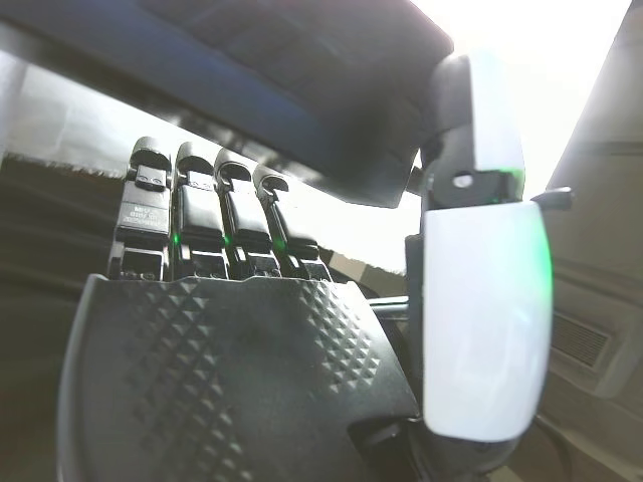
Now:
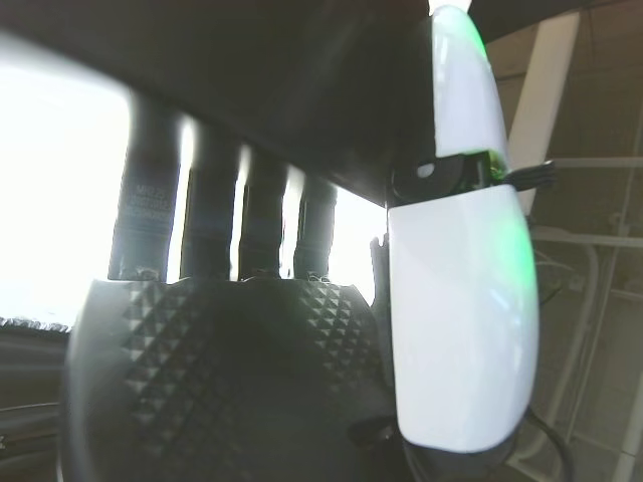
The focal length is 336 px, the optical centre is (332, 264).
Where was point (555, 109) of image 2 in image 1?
out of view
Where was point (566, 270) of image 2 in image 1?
out of view
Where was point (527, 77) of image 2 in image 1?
out of view
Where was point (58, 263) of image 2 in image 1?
[293, 186]
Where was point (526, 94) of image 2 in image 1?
out of view
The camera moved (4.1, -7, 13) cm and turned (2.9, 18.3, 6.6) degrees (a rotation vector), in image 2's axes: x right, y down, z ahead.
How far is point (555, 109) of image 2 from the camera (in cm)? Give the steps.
In image 1: out of view, so can't triangulate
Depth by eye ≈ 148.0 cm
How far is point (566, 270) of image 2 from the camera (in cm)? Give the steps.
In image 1: out of view, so can't triangulate
Depth by eye ≈ 148.8 cm
